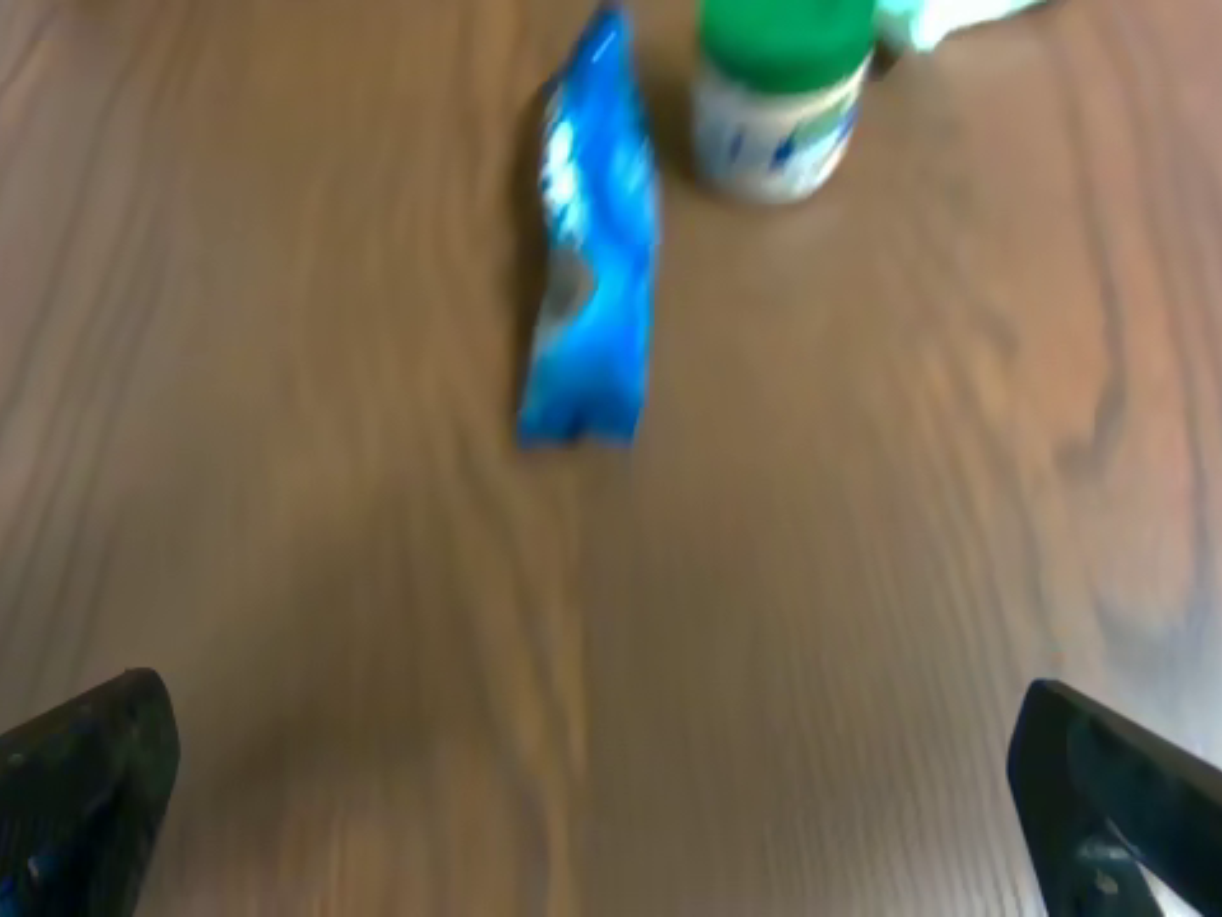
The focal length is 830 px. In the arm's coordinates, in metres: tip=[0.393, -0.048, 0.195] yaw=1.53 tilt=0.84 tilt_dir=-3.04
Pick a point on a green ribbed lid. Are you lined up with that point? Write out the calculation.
Green ribbed lid: pixel (787, 47)
Going straight down, the gripper lands at: (687, 790)
Gap right in the picture ≈ 0.050 m
Gap up in the picture ≈ 0.247 m
Picture right, in the arm's axes = (cos(yaw), sin(yaw)) = (cos(1.53), sin(1.53)) = (0.041, 0.999)
Picture up, in the arm's axes = (-sin(yaw), cos(yaw)) = (-0.999, 0.041)
Move = gap right × picture right + gap up × picture up = 0.050 × (0.041, 0.999) + 0.247 × (-0.999, 0.041) = (-0.245, 0.060) m
New position = tip + move = (0.393, -0.048) + (-0.245, 0.060) = (0.148, 0.012) m
Distance to move = √((-0.245)² + 0.060²) = 0.252 m
Lined up (within 0.02 m)? 0.252 ≥ 0.02, so no
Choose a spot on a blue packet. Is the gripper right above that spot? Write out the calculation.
Blue packet: pixel (602, 212)
Going straight down, the gripper lands at: (687, 790)
Gap right in the picture ≈ -0.024 m
Gap up in the picture ≈ 0.217 m
Picture right, in the arm's axes = (cos(yaw), sin(yaw)) = (cos(1.53), sin(1.53)) = (0.041, 0.999)
Picture up, in the arm's axes = (-sin(yaw), cos(yaw)) = (-0.999, 0.041)
Move = gap right × picture right + gap up × picture up = -0.024 × (0.041, 0.999) + 0.217 × (-0.999, 0.041) = (-0.218, -0.015) m
New position = tip + move = (0.393, -0.048) + (-0.218, -0.015) = (0.175, -0.063) m
Distance to move = √((-0.218)² + (-0.015)²) = 0.219 m
Lined up (within 0.02 m)? 0.219 ≥ 0.02, so no
